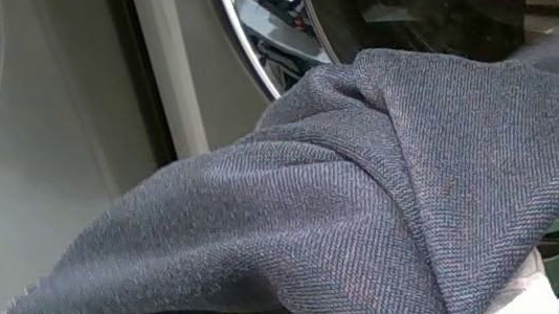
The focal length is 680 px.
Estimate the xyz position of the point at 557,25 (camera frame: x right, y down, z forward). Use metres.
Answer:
(0.190, -0.091, 0.462)

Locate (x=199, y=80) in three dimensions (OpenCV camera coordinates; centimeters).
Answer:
(-6.0, -5.8, 55.0)

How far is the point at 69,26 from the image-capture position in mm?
573

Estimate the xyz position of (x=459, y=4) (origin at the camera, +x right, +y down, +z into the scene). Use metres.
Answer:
(0.121, -0.103, 0.466)

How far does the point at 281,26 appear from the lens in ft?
1.61

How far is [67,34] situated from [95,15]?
0.03m

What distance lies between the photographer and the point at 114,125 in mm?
636

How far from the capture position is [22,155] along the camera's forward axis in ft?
2.11

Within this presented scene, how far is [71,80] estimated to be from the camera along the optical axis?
59.6cm

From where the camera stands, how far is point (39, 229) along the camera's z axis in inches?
27.75

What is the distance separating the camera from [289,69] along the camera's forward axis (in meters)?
0.51

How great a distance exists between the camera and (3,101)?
0.61 meters

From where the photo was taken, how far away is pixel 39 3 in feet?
1.82
